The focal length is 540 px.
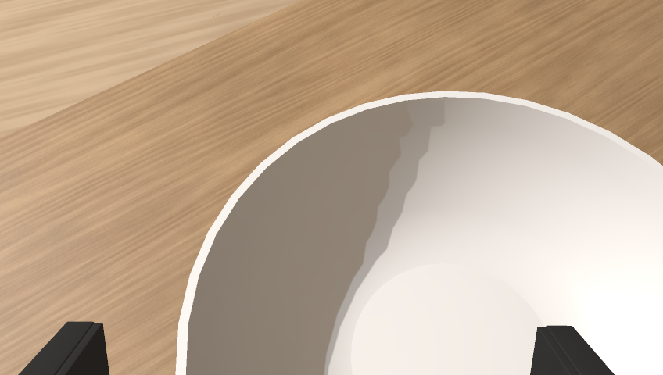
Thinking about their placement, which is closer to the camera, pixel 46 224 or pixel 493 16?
pixel 46 224

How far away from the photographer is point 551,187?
212 mm

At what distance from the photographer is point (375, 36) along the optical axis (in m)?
0.29

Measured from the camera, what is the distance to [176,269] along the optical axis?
22.6cm

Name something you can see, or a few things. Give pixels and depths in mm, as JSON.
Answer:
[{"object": "bowl", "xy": [431, 246], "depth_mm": 222}]

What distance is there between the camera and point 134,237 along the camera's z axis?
9.21 inches

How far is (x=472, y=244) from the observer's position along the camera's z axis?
0.729ft

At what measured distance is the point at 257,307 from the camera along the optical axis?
192 mm

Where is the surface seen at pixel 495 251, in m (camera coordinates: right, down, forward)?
(0.066, 0.026, 0.220)

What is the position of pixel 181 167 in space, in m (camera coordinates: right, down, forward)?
(-0.069, -0.009, 0.252)

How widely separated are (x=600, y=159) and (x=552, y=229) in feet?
0.11

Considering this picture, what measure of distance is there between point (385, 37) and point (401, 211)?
114 millimetres

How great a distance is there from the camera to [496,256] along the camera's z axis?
0.22 metres

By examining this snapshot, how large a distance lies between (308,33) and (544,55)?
12.5 centimetres

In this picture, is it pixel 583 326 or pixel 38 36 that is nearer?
pixel 583 326

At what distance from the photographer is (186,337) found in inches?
6.36

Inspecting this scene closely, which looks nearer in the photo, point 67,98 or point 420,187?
point 420,187

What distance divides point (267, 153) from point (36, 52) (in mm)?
149
